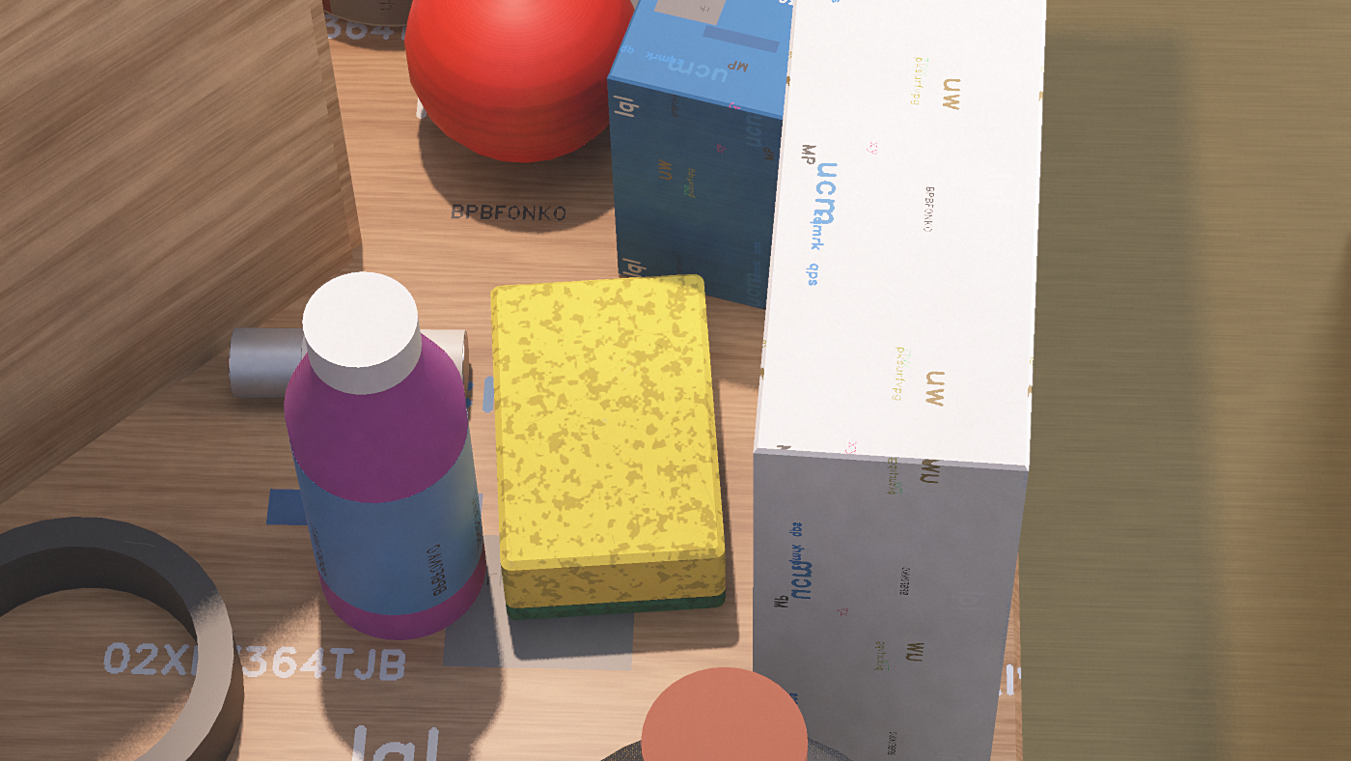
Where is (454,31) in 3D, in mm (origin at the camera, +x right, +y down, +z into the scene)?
(-67, -105, 1017)

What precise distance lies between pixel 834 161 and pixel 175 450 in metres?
0.38

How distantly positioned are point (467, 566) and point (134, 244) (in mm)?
132

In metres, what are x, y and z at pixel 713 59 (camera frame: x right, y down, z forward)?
(0.011, -0.092, 0.960)

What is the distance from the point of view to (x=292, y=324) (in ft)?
3.39

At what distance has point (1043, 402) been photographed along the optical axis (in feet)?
6.30

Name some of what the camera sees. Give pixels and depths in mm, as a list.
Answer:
- sponge (606,448): 969 mm

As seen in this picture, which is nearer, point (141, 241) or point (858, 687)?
point (858, 687)

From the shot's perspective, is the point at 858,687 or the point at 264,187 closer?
the point at 858,687

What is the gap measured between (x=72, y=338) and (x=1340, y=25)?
1.26 metres

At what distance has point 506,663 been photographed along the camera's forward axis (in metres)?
0.97

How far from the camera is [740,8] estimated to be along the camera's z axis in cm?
97.0

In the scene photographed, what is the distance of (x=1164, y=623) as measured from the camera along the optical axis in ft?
6.04

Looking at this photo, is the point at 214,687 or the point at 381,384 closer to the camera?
the point at 381,384

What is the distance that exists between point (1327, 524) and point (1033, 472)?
0.17 metres

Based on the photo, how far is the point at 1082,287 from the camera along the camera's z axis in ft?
6.44

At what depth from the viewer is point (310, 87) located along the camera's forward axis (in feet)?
3.17

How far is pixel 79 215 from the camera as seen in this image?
932mm
